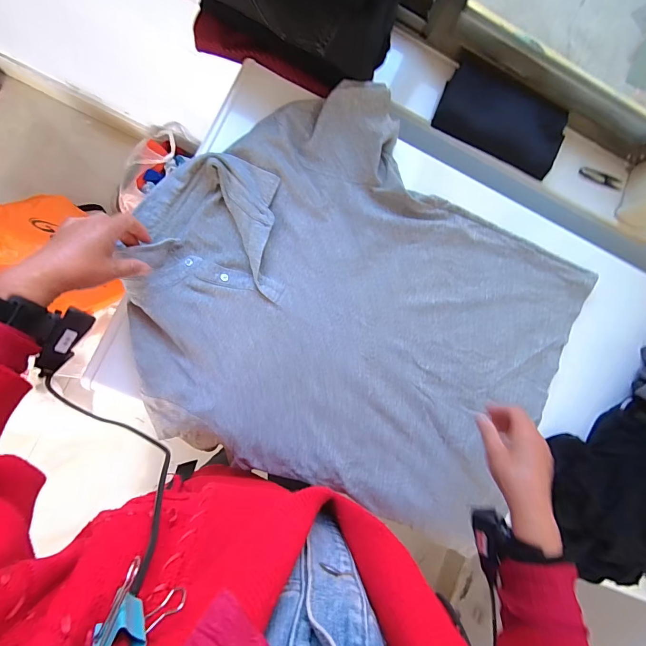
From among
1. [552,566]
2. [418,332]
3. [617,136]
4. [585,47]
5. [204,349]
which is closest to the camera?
[552,566]

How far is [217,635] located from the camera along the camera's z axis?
14.5 centimetres

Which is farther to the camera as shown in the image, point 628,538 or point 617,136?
point 617,136

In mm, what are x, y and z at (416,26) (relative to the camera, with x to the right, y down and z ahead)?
(167, -528, 639)

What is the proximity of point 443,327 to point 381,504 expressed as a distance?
0.295 metres

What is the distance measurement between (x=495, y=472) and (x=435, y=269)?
1.018 ft

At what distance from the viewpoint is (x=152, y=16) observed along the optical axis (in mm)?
1197

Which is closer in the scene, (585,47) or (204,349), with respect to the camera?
(204,349)

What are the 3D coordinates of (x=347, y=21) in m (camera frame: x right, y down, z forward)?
(0.034, -0.408, 0.486)

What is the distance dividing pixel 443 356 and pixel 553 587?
0.309 metres

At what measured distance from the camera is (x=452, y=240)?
0.598 metres

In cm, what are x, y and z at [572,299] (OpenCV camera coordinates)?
(43.9, -4.2, 63.3)

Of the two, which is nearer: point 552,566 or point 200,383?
point 552,566

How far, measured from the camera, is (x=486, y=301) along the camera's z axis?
0.604 meters

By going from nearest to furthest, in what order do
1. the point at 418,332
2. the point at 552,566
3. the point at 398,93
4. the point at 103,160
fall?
the point at 552,566 < the point at 418,332 < the point at 398,93 < the point at 103,160

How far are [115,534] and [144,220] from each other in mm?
413

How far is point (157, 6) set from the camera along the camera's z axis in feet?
3.877

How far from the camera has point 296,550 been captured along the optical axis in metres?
0.243

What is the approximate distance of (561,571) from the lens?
378 mm

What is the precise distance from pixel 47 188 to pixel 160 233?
4.117 ft

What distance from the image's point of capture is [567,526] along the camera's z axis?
1.951 ft

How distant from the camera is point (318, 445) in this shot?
54.2 centimetres

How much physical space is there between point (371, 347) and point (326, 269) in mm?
141
